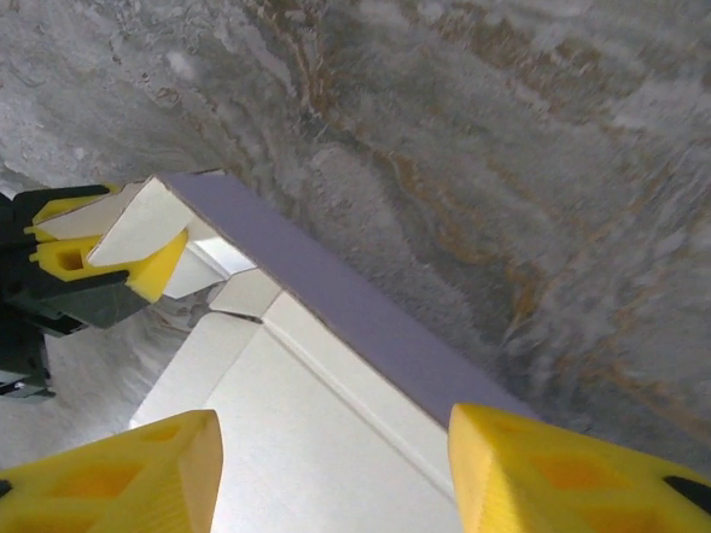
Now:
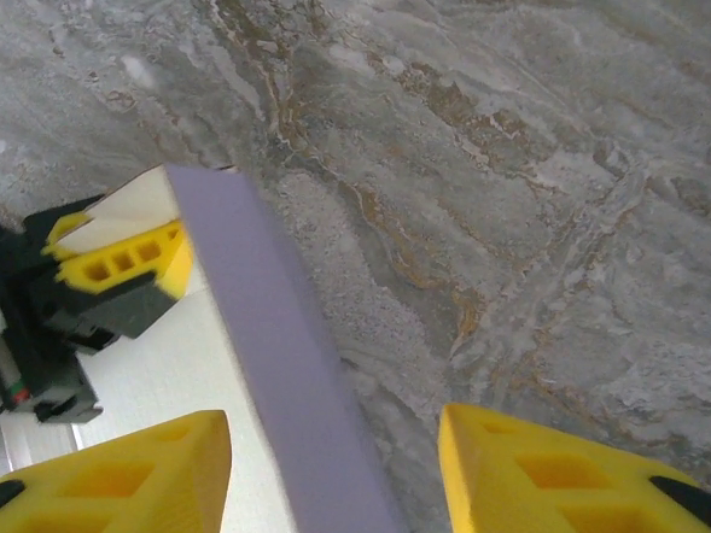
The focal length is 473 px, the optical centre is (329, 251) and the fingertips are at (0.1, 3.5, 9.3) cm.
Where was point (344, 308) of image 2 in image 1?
[383, 289]
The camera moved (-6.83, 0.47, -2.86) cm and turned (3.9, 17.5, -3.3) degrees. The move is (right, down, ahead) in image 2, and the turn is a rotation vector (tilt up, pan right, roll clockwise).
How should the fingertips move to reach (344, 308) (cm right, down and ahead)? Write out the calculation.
In image 1: (383, 289)
Lens distortion: small
Without the rotation = (383, 289) rotated by (-3.9, -17.5, 3.3) degrees = (234, 321)
Disparity in x = 234 - 344 = -110 px
Pixels from centre = 234 - 329 = -95 px
Depth = (focal length * move right - pixels from centre * move ahead) / disparity = (473 * (-6.83) - (-95) * (-2.86)) / (-110) = (-3230.59 - 271.7) / (-110) = -3502.29 / (-110) = 31.8 cm
Right of the camera = (x - centre x) * depth / focal length = (344 - 329) * 31.8 / 473 = 1.0 cm
Down from the camera = (y - centre y) * depth / focal length = (308 - 251) * 31.8 / 473 = 3.8 cm
Offset = (right, down, depth) - fingertips = (1.0, 3.8, 31.8) - (0.1, 3.5, 9.3) = (0.9, 0.3, 22.5) cm
Is that point where the fingertips would close? no
